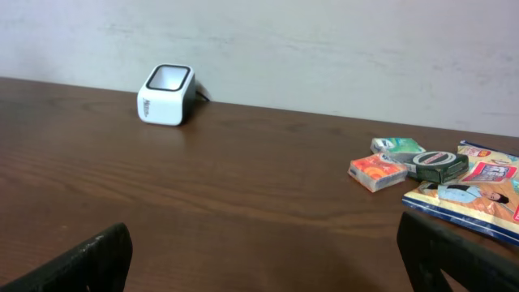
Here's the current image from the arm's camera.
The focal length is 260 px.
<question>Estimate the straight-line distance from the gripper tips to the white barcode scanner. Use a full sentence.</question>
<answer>The white barcode scanner lies roughly 43.9cm from the fingertips.</answer>
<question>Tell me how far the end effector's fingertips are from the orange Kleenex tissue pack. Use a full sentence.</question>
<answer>The orange Kleenex tissue pack sits 33.4cm from the gripper's fingertips.</answer>
